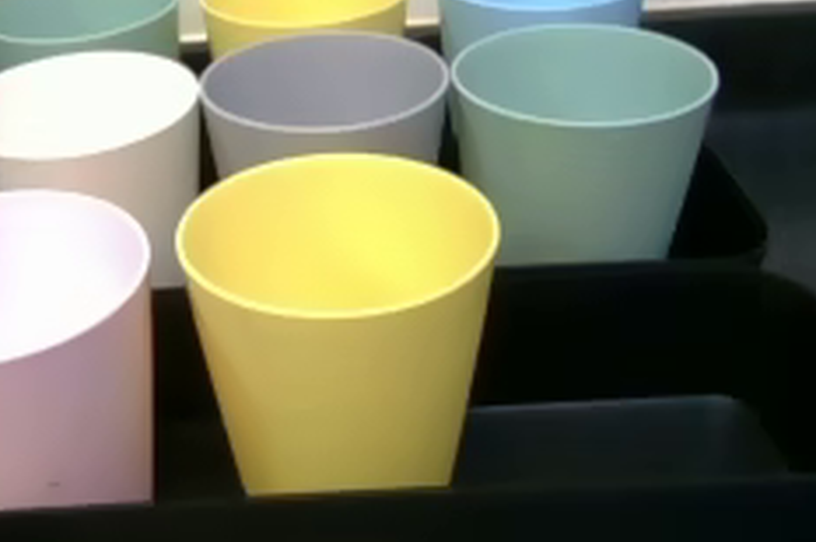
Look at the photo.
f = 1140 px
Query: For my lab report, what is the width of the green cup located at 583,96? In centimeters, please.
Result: The green cup located at 583,96: about 6.4cm.
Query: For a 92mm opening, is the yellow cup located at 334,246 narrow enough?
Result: Yes.
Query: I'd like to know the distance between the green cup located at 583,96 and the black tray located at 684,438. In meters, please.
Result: Approximately 0.112m.
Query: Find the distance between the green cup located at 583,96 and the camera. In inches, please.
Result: Close to 14.1in.
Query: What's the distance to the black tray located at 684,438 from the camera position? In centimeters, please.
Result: Approximately 32.2cm.
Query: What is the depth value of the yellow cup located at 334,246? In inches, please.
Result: 11.7in from the camera.
